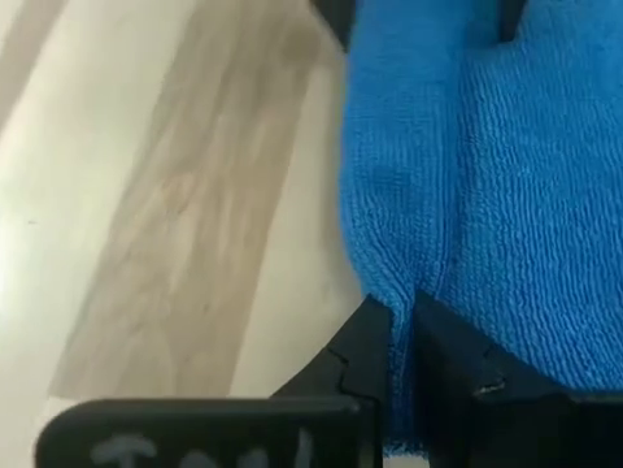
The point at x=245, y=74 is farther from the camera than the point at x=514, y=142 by 2.1 cm.
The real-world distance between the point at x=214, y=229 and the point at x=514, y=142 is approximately 8.1 cm.
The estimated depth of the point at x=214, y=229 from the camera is 11.4 cm.
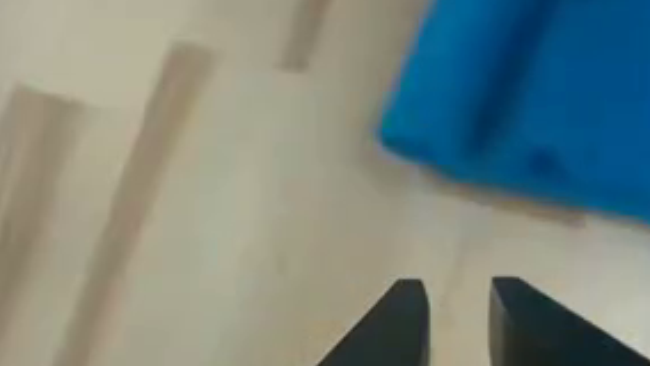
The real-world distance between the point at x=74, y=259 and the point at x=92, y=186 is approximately 2.2 cm.
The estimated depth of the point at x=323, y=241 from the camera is 21.7 cm.
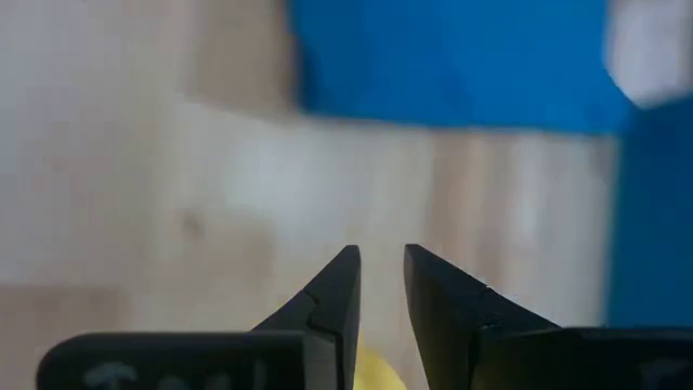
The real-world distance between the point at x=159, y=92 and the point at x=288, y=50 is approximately 5.9 cm.
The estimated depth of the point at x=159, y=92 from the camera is 13.5 cm.
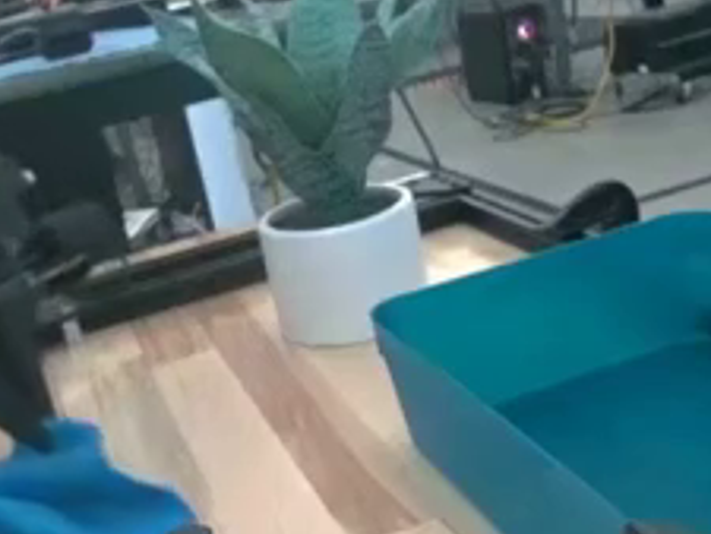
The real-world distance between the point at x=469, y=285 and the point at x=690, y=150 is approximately 333.7 cm.
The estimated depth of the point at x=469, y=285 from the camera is 49.5 cm.
